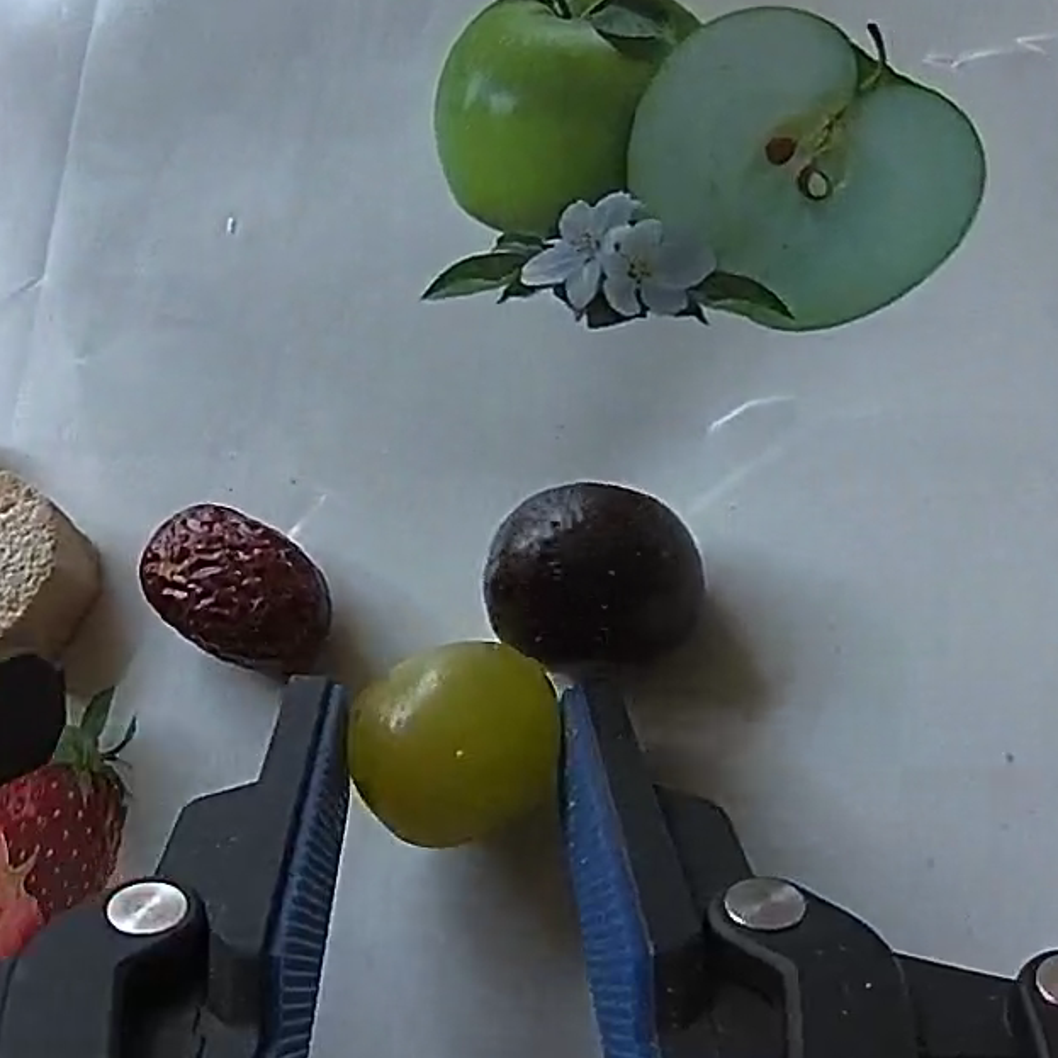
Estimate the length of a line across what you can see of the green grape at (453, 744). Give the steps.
True span ≈ 2.4 cm
Opposite edges: (440, 646), (467, 844)
Apparent span = √((467 − 440)² + (844 − 646)²) = 200 px
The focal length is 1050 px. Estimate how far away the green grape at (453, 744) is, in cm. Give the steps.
Distance = focal length × true span ÷ apparent span = 1050 × 2.4 ÷ 200 = 12.6 cm
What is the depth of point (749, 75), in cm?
16.2
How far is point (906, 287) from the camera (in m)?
0.143
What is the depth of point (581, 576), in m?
0.124
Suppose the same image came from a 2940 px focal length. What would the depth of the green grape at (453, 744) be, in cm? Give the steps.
Distance = focal length × true span ÷ apparent span = 2940 × 2.4 ÷ 200 = 35.3 cm
